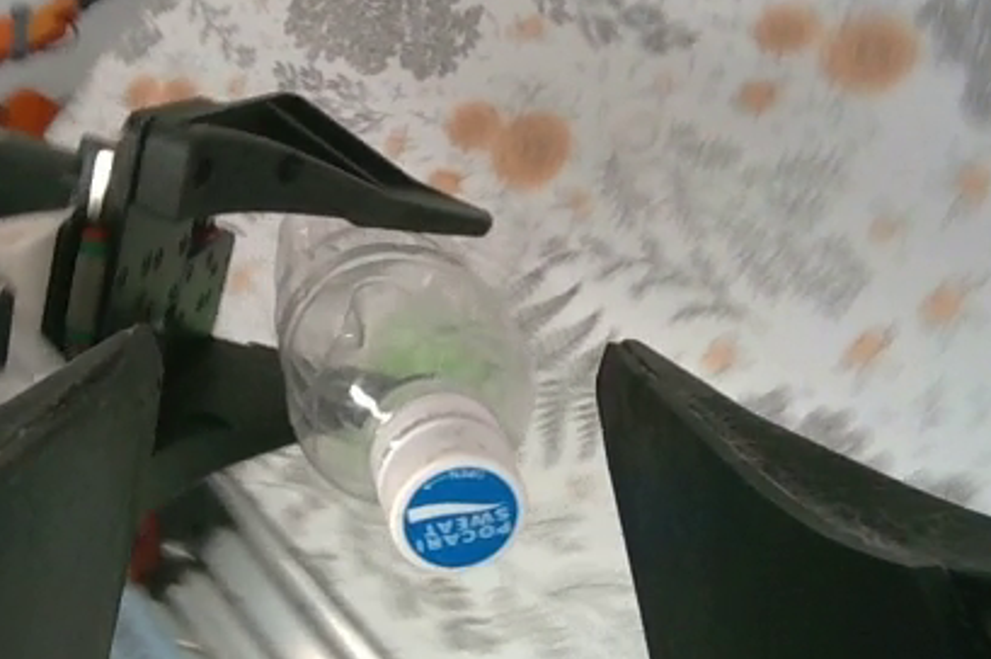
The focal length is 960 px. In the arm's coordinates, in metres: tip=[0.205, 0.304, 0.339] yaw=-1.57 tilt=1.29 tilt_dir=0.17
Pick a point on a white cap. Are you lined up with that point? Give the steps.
White cap: at (449, 485)
Where the gripper would land if it went straight down: (768, 520)
Offset right in the image ≈ -0.014 m
Offset up in the image ≈ -0.014 m, after correcting for the viewing angle (in raw pixels, the point is above the landing spot)
Image right, in the arm's axes = (cos(yaw), sin(yaw)) = (cos(-1.57), sin(-1.57)) = (0.001, -1.000)
Image up, in the arm's axes = (-sin(yaw), cos(yaw)) = (1.000, 0.001)
Move = offset right * image right + offset up * image up = -0.014 * (0.001, -1.000) + (-0.014) * (1.000, 0.001) = (-0.014, 0.014) m
Target = tip + move = (0.205, 0.304) + (-0.014, 0.014) = (0.191, 0.318) m
Length of the move = sqrt((-0.014)^2 + 0.014^2) = 0.01980 m
Lined up (within 0.02 m)? 0.01980 < 0.02, so yes
